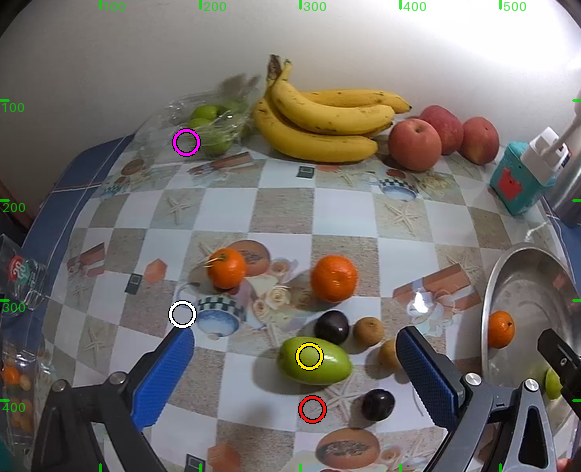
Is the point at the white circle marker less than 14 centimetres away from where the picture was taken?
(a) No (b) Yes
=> (a) No
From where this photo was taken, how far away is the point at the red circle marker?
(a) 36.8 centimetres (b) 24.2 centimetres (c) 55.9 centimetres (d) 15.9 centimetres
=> (d) 15.9 centimetres
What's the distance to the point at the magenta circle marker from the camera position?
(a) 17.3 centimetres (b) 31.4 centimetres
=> (b) 31.4 centimetres
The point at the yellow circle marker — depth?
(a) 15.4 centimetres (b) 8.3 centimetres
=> (a) 15.4 centimetres
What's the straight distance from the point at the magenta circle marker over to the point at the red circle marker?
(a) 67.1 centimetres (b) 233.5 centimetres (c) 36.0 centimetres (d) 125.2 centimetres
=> (c) 36.0 centimetres
